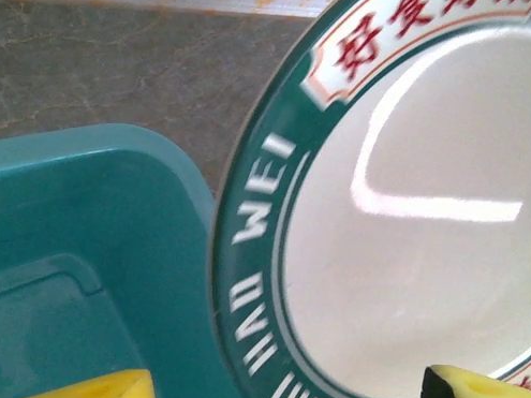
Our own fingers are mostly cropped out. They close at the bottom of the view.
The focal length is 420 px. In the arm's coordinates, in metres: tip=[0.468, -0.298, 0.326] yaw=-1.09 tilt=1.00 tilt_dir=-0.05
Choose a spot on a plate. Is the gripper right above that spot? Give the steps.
Plate: at (422, 211)
Where the gripper would land: (226, 388)
Offset right in the picture ≈ 0.051 m
Offset up in the picture ≈ 0.053 m
Picture right, in the arm's axes = (cos(yaw), sin(yaw)) = (cos(-1.09), sin(-1.09)) = (0.462, -0.887)
Picture up, in the arm's axes = (-sin(yaw), cos(yaw)) = (0.887, 0.462)
Move = offset right · picture right + offset up · picture up = 0.051 · (0.462, -0.887) + 0.053 · (0.887, 0.462) = (0.071, -0.021) m
Target = tip + move = (0.468, -0.298) + (0.071, -0.021) = (0.539, -0.319) m
Length of the move = √(0.071² + (-0.021)²) = 0.074 m
Lined up (within 0.02 m)? 0.074 ≥ 0.02, so no
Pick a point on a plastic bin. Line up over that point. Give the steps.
Plastic bin: at (76, 227)
Where the gripper would land: (226, 388)
Offset right in the picture ≈ -0.011 m
Offset up in the picture ≈ 0.109 m
Picture right, in the arm's axes = (cos(yaw), sin(yaw)) = (cos(-1.09), sin(-1.09)) = (0.462, -0.887)
Picture up, in the arm's axes = (-sin(yaw), cos(yaw)) = (0.887, 0.462)
Move = offset right · picture right + offset up · picture up = -0.011 · (0.462, -0.887) + 0.109 · (0.887, 0.462) = (0.092, 0.060) m
Target = tip + move = (0.468, -0.298) + (0.092, 0.060) = (0.560, -0.238) m
Length of the move = √(0.092² + 0.060²) = 0.110 m
Lined up to begin with (within 0.02 m)? 0.110 ≥ 0.02, so no
